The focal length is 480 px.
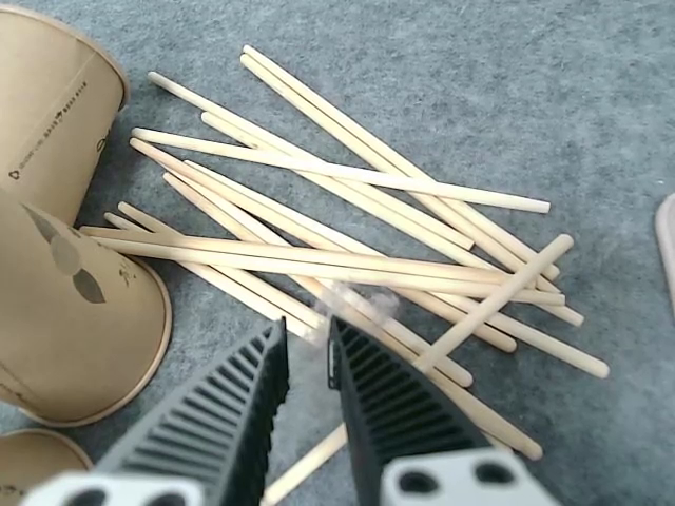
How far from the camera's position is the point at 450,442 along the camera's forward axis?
0.287 ft

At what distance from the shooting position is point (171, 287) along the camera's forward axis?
7.94 inches

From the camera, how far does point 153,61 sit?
254 millimetres

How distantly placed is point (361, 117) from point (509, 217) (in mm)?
82

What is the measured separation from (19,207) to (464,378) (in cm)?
14.5

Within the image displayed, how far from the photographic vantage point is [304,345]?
17.4 centimetres

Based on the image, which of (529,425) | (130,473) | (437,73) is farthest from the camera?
(437,73)

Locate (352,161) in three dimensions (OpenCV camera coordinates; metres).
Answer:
(0.011, -0.039, 0.213)

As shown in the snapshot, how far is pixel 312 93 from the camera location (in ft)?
0.74

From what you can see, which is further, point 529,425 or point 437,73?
point 437,73

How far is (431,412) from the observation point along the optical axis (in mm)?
95

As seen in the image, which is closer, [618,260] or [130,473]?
[130,473]

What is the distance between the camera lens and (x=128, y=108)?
245 mm

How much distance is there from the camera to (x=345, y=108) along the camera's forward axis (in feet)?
0.74

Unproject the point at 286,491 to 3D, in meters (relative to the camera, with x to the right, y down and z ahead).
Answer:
(-0.014, 0.077, 0.152)

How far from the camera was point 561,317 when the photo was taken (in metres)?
0.17

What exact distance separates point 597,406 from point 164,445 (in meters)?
0.14

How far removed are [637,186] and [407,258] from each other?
95 millimetres

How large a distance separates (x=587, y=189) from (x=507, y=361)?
78mm

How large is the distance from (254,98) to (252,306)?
0.11 metres

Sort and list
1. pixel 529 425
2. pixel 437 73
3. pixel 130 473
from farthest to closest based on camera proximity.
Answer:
pixel 437 73 > pixel 529 425 > pixel 130 473

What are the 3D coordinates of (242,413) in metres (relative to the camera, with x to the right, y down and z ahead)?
(-0.017, 0.032, 0.092)

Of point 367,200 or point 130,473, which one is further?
point 367,200
